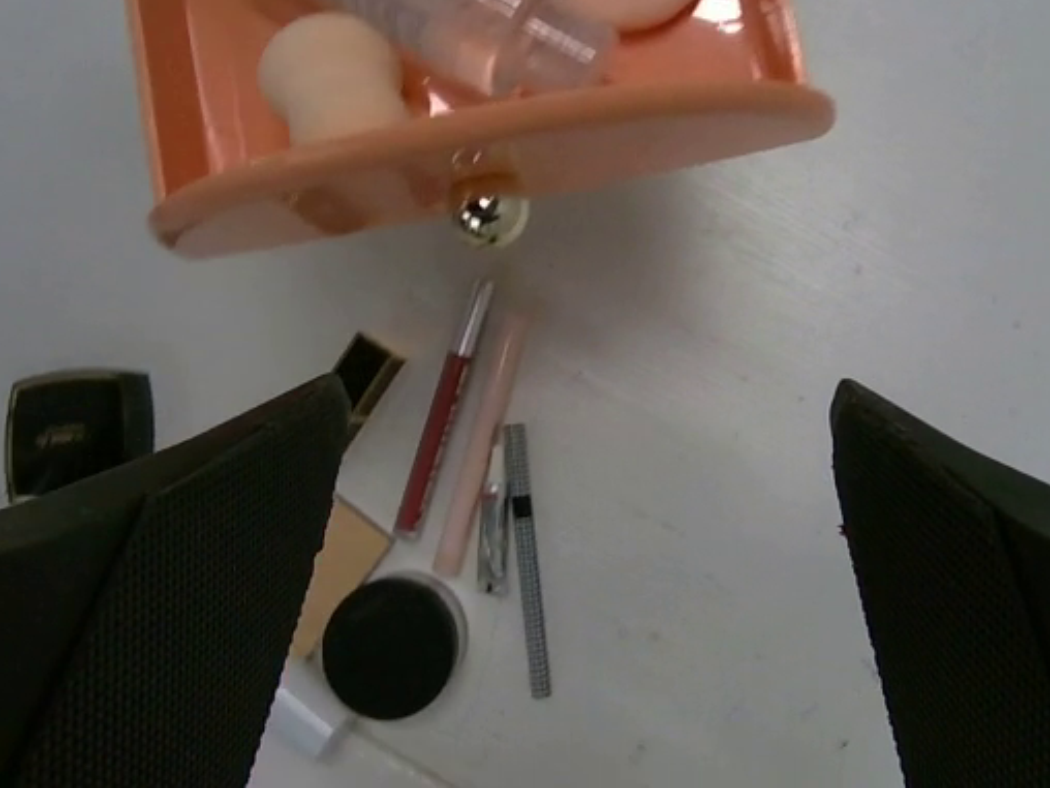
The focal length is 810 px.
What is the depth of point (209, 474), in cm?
9.9
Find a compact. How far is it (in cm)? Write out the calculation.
Position in the image: (393, 644)
Edges: (339, 699), (447, 591)
Size in the image = √((447 − 339)² + (699 − 591)²) = 153 px
Physical size ≈ 6.7 cm
Depth = focal length × physical size / size in the image = 810 × 6.7 / 153 = 35.5 cm
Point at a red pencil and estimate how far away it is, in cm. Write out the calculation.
Position in the image: (447, 394)
Edges: (404, 537), (483, 280)
Size in the image = √((483 − 404)² + (537 − 280)²) = 269 px
Physical size ≈ 13.3 cm
Depth = focal length × physical size / size in the image = 810 × 13.3 / 269 = 40.0 cm
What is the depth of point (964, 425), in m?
0.40
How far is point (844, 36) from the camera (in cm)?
43.1
